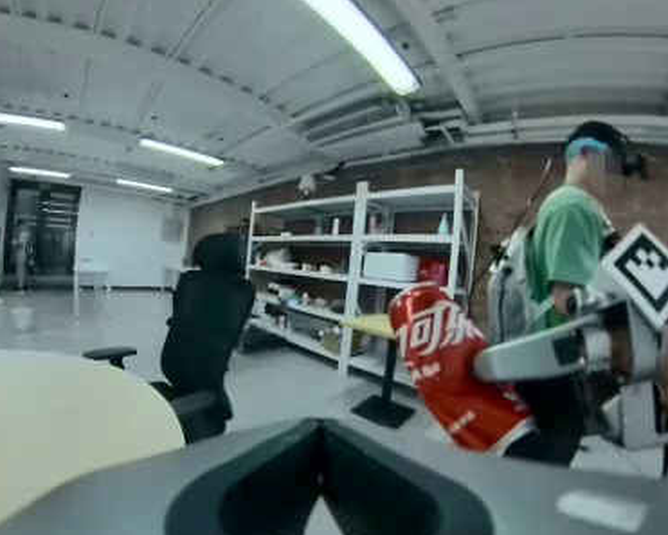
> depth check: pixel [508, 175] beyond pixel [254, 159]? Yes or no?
no
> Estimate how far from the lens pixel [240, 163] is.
4.40 meters from the camera.
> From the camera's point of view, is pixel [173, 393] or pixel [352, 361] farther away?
Pixel [352, 361] is farther.
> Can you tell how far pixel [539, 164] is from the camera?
That's 2.11 meters.
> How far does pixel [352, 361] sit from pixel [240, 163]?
roughly 3.76 meters
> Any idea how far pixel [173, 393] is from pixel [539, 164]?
Around 3.17 meters, point to point.
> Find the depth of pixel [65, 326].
Approximately 2.43 meters.
